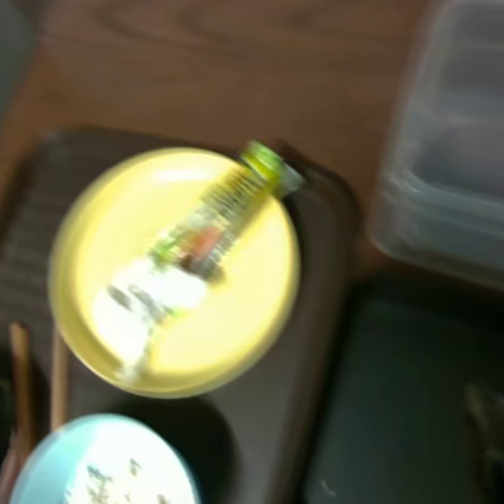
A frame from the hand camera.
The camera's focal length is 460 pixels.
lateral correction for the light-blue bowl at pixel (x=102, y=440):
Left: 8.9 cm.
the pale-yellow plate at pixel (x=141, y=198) horizontal offset from tool tip:
Left: 7.5 cm.
gripper advance needed to reach the pale-yellow plate:
29.0 cm.
